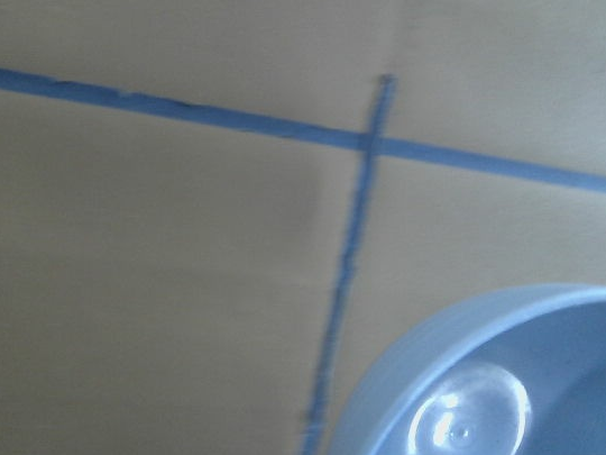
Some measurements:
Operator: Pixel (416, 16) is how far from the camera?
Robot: It's about 288 millimetres away.
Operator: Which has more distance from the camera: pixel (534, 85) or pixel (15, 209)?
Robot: Pixel (534, 85) is further.
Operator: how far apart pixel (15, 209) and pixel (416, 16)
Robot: I get 233 millimetres.
